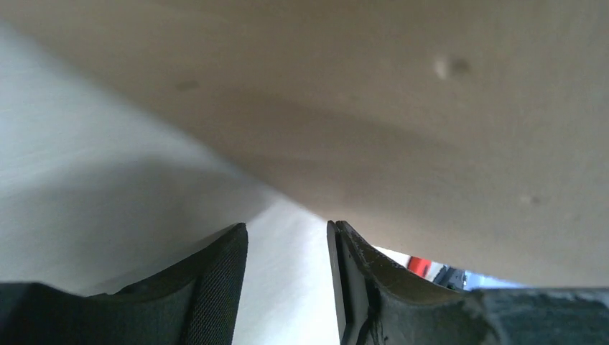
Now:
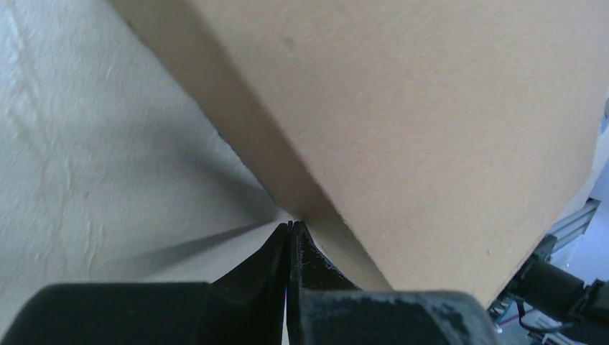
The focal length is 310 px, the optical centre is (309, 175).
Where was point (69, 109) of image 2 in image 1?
out of view
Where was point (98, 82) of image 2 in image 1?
out of view
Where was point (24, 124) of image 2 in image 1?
out of view
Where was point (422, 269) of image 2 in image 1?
out of view
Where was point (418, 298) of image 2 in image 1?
on the gripper
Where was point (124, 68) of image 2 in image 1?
out of view
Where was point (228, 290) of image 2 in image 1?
on the gripper
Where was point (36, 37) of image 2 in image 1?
out of view
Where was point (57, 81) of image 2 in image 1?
out of view
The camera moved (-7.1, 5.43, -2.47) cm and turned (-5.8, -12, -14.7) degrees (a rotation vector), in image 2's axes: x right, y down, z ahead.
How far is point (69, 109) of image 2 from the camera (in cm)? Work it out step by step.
Match in image 1: out of view, so can't triangulate
Estimated depth ≈ 9.4 cm
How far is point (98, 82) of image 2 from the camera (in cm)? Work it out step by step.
Match in image 1: out of view, so can't triangulate
Estimated depth ≈ 9.5 cm
